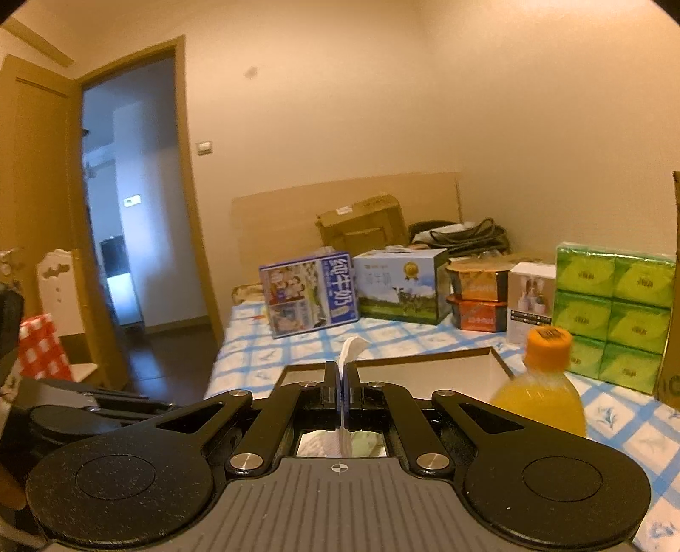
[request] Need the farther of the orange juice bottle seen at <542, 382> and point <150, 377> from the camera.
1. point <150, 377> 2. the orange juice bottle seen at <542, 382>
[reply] 1
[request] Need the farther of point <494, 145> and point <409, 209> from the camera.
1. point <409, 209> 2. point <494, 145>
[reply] 1
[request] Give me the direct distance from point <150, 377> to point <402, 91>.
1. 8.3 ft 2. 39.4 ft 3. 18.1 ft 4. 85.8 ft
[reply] 1
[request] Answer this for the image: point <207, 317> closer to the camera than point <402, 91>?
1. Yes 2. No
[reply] 2
